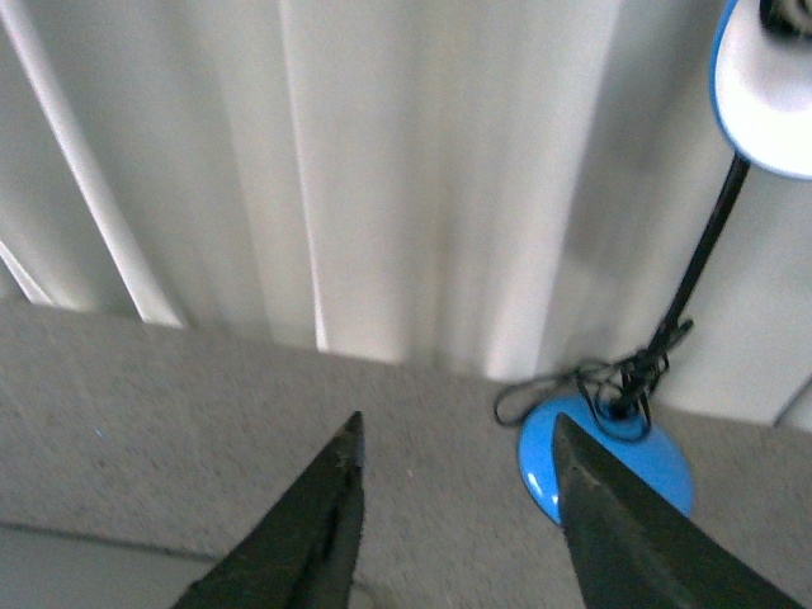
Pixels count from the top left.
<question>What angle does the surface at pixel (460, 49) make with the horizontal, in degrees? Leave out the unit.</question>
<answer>84</answer>
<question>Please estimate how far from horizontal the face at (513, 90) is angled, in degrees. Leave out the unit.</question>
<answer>82</answer>
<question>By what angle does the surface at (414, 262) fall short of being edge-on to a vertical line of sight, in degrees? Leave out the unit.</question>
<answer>2</answer>
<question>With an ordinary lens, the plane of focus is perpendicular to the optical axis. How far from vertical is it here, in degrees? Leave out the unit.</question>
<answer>40</answer>
